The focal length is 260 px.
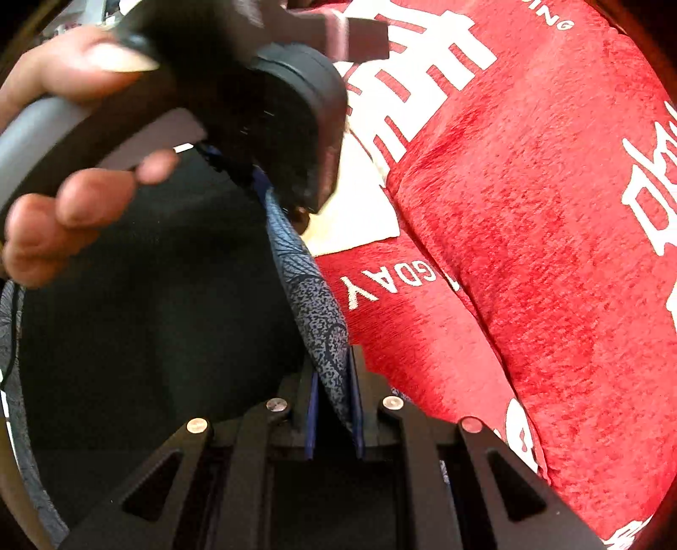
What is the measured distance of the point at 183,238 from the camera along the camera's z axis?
0.567ft

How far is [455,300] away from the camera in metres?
0.247

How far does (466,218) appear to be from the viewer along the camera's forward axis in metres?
0.246

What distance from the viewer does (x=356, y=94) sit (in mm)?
309

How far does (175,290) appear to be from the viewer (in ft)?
0.501

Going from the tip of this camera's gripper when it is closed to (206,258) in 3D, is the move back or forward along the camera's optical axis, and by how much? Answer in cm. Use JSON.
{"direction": "forward", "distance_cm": 4.1}

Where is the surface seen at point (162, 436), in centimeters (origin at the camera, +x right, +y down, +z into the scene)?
(-9.5, 8.3, 10.5)

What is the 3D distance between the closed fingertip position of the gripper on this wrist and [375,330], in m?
0.080

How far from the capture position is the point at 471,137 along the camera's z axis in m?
0.228

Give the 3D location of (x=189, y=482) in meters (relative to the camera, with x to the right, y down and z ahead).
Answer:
(-0.035, 0.047, 0.042)

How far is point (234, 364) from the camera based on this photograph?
0.142 metres

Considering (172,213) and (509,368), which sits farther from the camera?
(509,368)

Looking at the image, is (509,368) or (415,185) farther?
(415,185)

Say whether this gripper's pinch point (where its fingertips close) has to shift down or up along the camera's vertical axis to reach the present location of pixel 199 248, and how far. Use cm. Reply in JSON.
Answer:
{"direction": "up", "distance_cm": 6.5}

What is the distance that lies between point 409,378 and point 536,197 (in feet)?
0.681

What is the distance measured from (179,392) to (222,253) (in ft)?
0.332

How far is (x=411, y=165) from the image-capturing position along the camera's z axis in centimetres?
29.2

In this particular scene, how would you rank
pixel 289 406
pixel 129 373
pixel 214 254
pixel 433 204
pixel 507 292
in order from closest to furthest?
pixel 289 406 < pixel 129 373 < pixel 214 254 < pixel 507 292 < pixel 433 204

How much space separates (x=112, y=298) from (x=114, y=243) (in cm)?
5.2

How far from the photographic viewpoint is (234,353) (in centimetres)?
14.5

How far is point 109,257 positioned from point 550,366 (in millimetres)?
411

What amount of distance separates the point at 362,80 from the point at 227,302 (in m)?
0.359

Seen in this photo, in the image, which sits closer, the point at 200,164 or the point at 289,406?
the point at 289,406

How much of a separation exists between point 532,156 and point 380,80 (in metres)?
0.230

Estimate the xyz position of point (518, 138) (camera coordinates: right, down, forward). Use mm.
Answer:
(193, -155, 185)

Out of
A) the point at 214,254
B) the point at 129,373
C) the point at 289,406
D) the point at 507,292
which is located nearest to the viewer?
the point at 289,406

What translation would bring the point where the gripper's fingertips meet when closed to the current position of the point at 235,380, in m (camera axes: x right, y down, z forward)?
(-0.058, 0.017, 0.008)
